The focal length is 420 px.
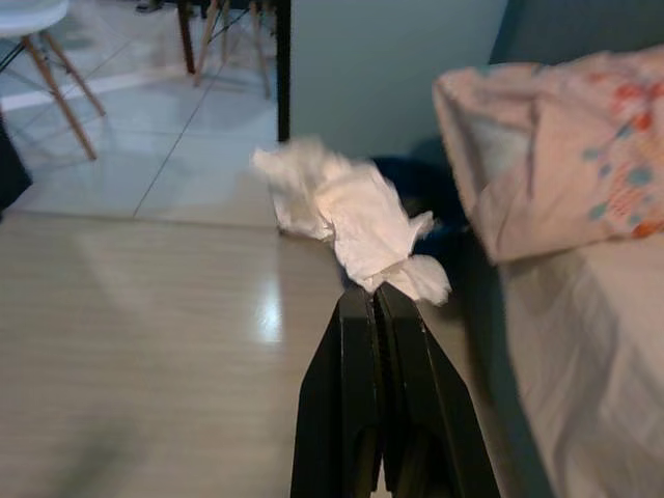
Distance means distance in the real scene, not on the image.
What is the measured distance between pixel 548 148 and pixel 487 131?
113 mm

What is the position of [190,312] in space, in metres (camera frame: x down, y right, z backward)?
(0.162, -0.335, -1.002)

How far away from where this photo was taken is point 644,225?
571mm

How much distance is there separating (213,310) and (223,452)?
328 mm

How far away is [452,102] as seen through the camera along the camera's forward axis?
29.36 inches

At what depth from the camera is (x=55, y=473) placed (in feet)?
2.562

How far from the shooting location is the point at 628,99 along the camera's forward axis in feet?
2.055

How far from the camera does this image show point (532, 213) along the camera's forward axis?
0.576 meters

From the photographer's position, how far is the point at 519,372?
633mm

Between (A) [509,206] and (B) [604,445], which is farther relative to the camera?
(A) [509,206]

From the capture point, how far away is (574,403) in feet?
1.711

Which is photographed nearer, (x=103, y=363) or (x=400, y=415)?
(x=400, y=415)

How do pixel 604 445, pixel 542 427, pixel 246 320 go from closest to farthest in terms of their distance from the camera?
pixel 604 445 < pixel 542 427 < pixel 246 320

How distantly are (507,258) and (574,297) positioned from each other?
99 millimetres

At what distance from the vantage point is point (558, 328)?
0.584 meters

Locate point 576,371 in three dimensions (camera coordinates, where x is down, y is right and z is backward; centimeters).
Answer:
(16.3, 31.2, -53.8)

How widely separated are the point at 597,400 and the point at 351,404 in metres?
0.544
